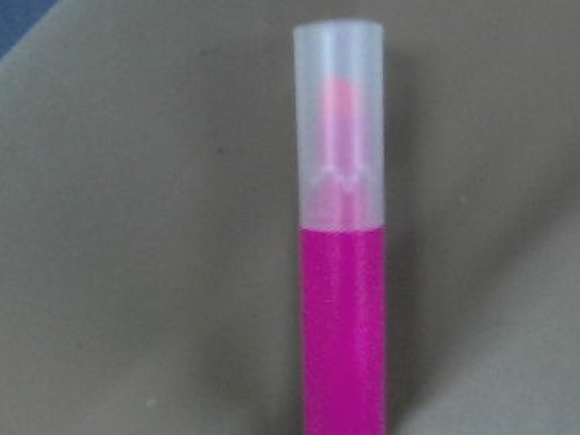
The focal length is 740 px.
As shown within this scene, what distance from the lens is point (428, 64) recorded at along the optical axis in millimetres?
146

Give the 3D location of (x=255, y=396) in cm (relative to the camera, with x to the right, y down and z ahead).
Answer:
(-0.8, 3.8, 15.6)

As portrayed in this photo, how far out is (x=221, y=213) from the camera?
0.496ft

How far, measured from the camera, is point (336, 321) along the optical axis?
13.6 centimetres

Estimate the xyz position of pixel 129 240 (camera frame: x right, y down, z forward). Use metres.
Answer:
(-0.033, 0.005, 0.152)

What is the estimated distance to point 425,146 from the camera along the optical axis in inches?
5.83

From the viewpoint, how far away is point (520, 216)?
149 mm

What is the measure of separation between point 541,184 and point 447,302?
0.030 m

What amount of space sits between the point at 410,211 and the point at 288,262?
27mm

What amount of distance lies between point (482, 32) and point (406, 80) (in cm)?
1.7

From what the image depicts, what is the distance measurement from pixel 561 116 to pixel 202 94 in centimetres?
7.1

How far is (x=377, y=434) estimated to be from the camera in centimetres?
13.9

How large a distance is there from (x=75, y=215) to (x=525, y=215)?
0.091 m

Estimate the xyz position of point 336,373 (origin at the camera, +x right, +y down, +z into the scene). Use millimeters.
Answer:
(9, 29, 137)

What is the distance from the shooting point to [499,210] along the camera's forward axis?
14.9 cm

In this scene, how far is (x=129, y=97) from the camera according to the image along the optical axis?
0.148 metres

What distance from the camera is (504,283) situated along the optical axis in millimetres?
151

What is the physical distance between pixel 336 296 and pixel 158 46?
60 millimetres
